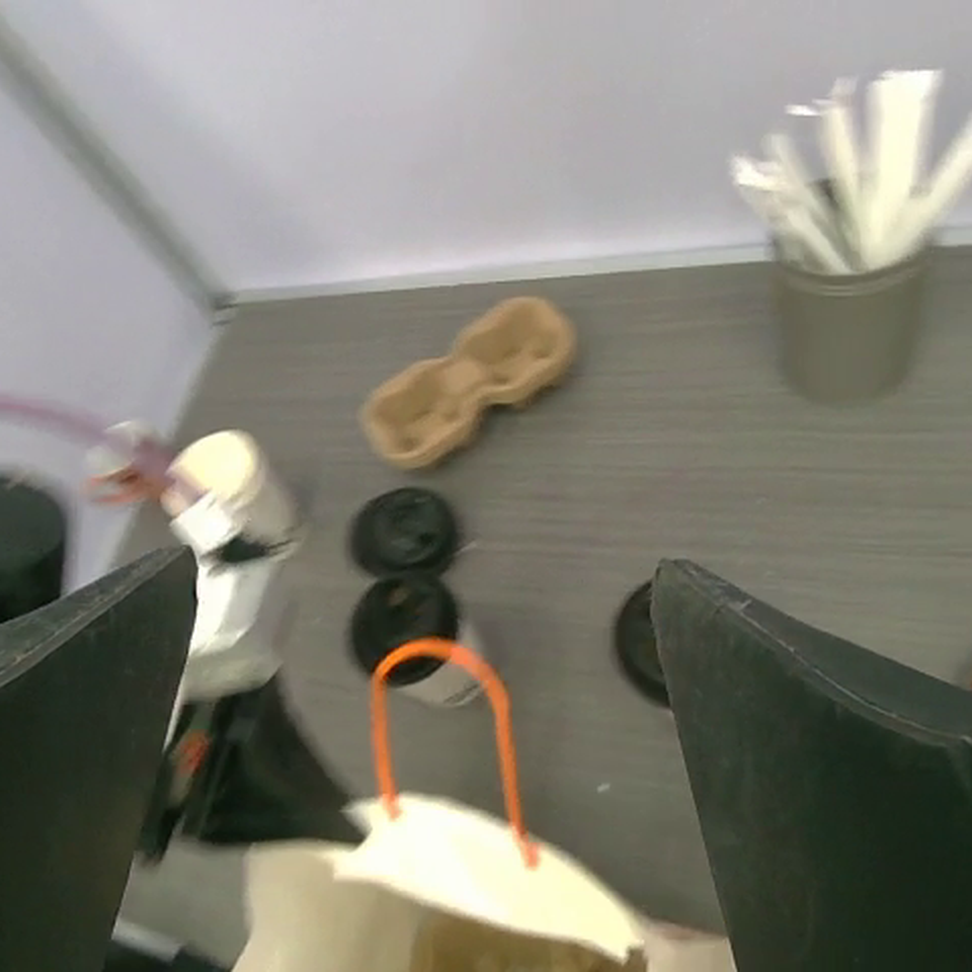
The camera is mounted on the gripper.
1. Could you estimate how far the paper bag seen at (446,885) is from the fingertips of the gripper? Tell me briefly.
The gap from the gripper tips to the paper bag seen at (446,885) is around 27.0cm.
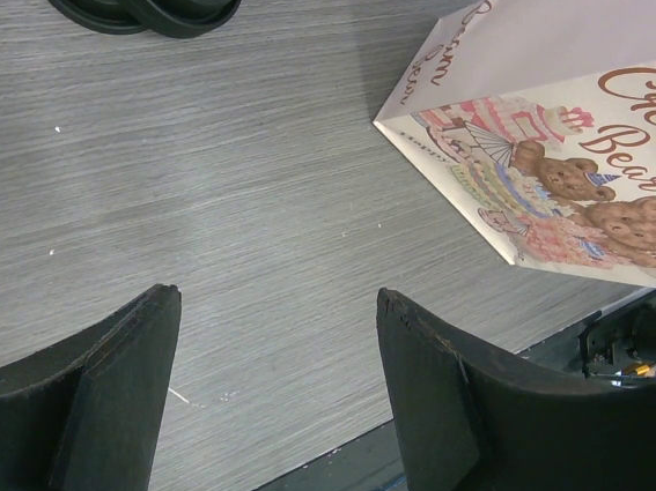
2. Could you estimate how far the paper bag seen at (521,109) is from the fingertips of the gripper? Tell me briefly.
The gap from the gripper tips to the paper bag seen at (521,109) is around 18.8cm.
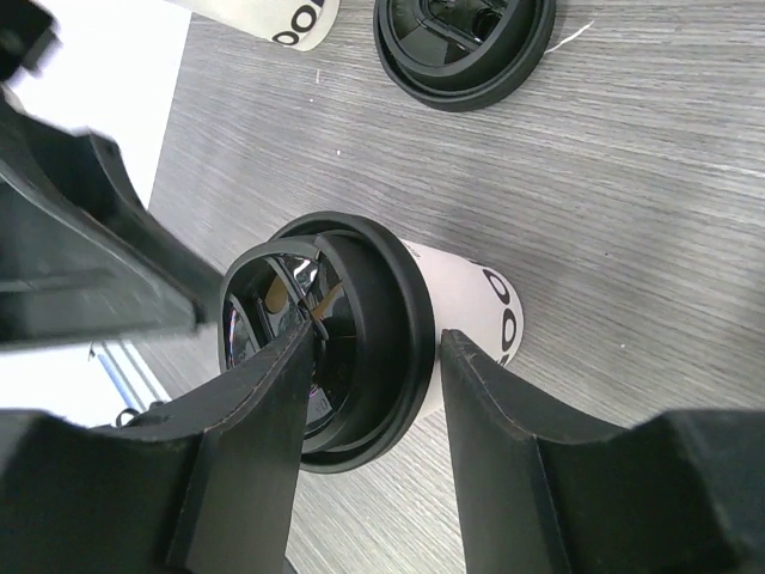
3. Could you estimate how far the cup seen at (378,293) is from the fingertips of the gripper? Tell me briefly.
The gap from the gripper tips to the cup seen at (378,293) is around 1.9cm.
